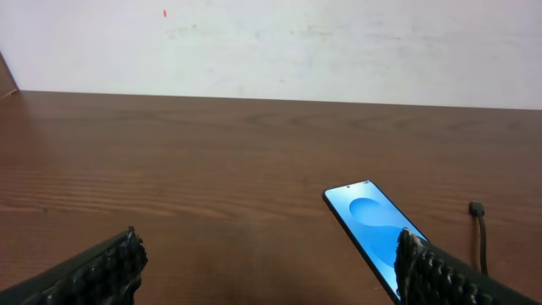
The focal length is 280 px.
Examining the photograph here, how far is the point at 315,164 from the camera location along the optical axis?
16.23 inches

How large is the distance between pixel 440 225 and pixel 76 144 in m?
0.532

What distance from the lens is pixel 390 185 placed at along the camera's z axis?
1.249 feet

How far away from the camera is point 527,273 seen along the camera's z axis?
0.896 feet

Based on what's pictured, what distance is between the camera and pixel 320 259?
27.7 cm

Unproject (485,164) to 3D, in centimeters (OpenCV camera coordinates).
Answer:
(33.6, 1.9, 43.0)

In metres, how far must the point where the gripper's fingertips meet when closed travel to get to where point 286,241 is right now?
0.209

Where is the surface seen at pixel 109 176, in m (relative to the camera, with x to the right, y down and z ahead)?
(-0.223, 0.032, 0.372)

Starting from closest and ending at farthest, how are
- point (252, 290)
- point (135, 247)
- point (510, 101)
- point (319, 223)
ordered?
point (135, 247) → point (252, 290) → point (319, 223) → point (510, 101)

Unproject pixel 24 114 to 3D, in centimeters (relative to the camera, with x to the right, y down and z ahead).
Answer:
(-46.9, -7.2, 51.2)

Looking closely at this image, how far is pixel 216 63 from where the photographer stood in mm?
567

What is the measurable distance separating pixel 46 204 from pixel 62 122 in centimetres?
23.3

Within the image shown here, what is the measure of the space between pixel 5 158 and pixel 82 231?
223mm

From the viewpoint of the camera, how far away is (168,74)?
58.0 centimetres

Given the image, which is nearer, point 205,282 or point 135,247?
point 135,247

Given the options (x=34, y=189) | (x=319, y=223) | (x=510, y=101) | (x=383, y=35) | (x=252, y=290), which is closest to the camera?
(x=252, y=290)

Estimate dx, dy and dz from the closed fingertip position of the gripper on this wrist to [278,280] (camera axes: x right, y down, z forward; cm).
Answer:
(0.6, 8.6, 16.2)

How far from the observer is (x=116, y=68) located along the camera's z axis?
574 mm

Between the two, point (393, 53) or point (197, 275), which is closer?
point (197, 275)

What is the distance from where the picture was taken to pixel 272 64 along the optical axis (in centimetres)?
56.9

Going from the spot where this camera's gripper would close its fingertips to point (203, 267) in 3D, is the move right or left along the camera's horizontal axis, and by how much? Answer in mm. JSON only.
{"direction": "left", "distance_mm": 66}

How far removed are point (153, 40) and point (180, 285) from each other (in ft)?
1.567

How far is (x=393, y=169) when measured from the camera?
1.343ft

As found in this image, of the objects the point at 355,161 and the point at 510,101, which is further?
the point at 510,101

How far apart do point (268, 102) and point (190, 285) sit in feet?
1.388

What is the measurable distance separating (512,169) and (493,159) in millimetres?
29

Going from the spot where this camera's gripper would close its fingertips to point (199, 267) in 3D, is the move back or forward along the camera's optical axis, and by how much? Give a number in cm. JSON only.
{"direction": "forward", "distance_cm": 16.9}
